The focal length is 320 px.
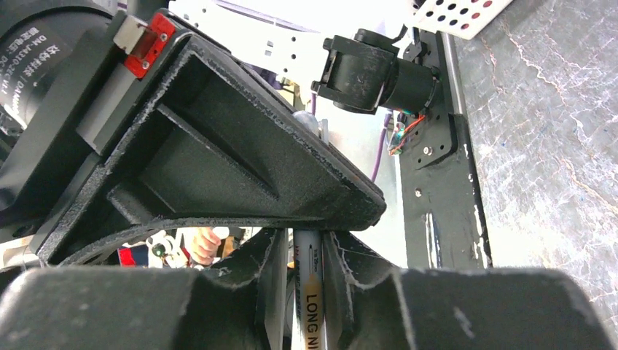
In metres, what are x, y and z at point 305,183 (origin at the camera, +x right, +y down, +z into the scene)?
(-0.001, 0.002, 0.104)

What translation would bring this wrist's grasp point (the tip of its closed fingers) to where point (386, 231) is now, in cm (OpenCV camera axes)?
(11.5, 6.2, 30.0)

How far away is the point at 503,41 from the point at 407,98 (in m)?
0.110

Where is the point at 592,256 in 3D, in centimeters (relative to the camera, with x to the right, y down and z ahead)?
(19.4, 5.5, 21.2)

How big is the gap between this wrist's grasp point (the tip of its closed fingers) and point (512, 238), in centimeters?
21.8

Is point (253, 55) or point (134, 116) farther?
point (253, 55)

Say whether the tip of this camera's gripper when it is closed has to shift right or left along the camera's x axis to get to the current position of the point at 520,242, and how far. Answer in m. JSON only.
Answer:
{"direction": "right", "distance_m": 0.181}

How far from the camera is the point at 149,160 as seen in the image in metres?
0.111

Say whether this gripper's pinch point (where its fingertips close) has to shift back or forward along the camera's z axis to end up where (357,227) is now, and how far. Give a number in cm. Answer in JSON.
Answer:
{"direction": "back", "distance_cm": 4.4}

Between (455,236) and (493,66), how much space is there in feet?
0.590

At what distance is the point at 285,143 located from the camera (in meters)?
0.101

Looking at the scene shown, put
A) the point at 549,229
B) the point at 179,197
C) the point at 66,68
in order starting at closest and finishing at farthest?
the point at 66,68 < the point at 179,197 < the point at 549,229

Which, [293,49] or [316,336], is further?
[293,49]

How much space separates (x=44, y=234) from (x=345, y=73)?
298 millimetres

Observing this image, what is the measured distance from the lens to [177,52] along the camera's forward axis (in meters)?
0.091

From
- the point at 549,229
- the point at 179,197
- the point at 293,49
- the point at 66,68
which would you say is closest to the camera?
the point at 66,68

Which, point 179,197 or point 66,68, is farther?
point 179,197

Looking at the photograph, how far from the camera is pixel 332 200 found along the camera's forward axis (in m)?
0.104

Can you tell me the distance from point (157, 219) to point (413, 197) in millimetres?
349

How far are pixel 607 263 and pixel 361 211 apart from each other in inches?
8.30

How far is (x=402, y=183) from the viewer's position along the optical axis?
1.413 feet

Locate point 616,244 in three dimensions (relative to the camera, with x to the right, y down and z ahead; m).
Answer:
(0.199, 0.044, 0.202)

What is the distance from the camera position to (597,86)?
0.748 feet

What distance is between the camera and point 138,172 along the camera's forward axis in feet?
0.367

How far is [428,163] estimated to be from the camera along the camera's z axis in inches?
14.88

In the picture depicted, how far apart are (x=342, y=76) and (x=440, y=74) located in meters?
0.132

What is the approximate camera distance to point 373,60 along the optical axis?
1.099 ft
